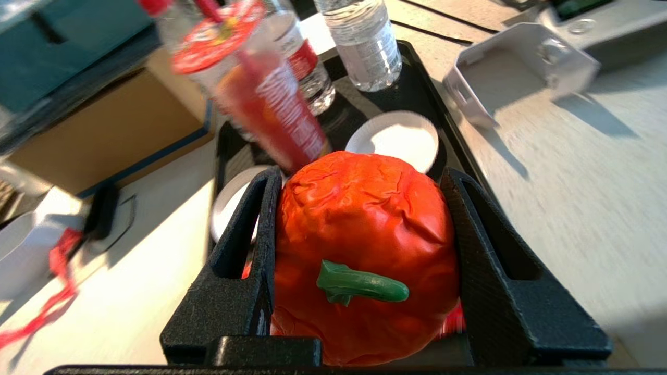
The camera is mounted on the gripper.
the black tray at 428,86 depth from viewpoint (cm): 39.2
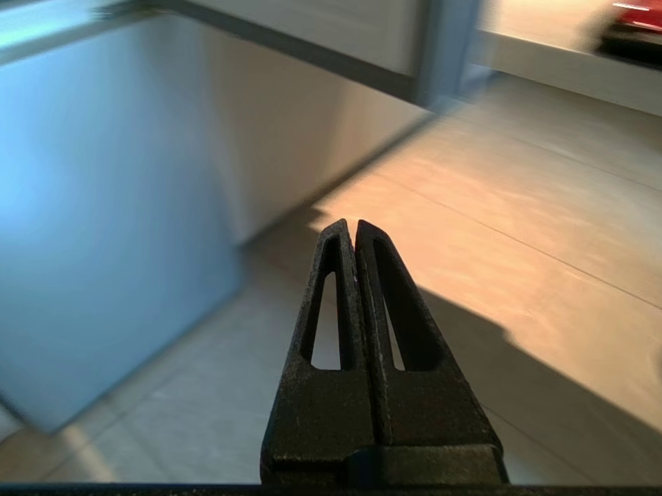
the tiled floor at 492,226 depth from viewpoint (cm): 157.9
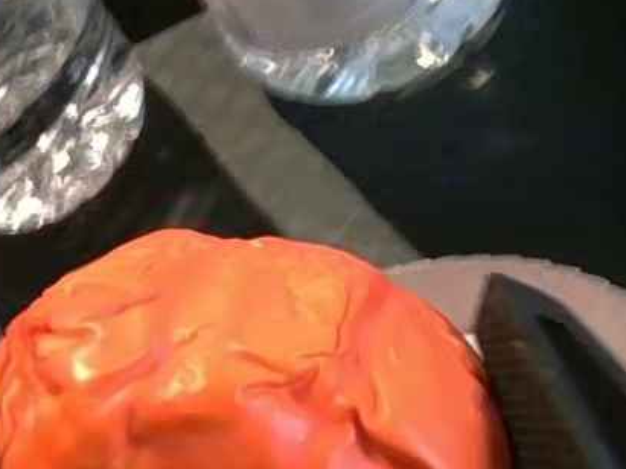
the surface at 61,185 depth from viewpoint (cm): 24.5
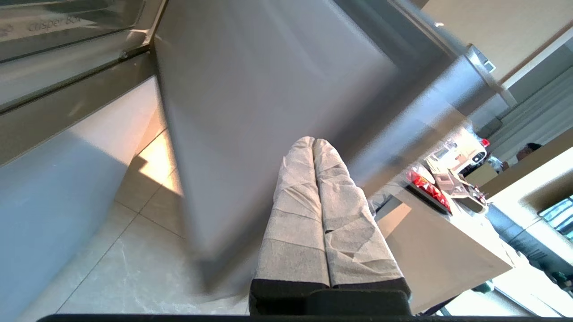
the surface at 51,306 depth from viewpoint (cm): 87.5
